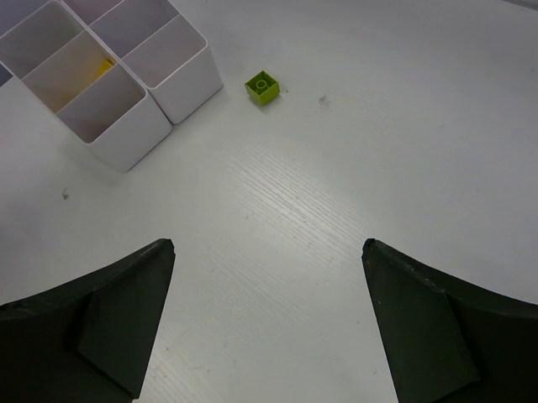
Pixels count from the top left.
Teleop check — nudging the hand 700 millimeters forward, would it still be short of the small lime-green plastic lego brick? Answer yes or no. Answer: no
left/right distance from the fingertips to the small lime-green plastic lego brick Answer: left 6 millimeters
